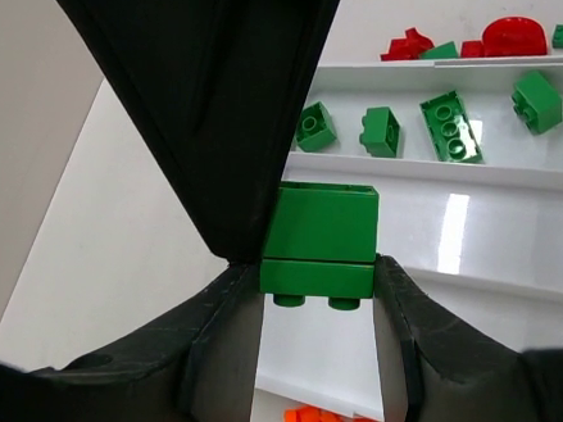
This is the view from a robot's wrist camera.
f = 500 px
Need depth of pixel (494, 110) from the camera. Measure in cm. 38 centimeters
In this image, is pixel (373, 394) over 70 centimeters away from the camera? No
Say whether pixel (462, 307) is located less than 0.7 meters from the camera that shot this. Yes
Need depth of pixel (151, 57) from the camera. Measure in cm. 12 centimeters
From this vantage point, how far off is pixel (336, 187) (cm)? 14 centimeters
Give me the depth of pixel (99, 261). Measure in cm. 55 centimeters
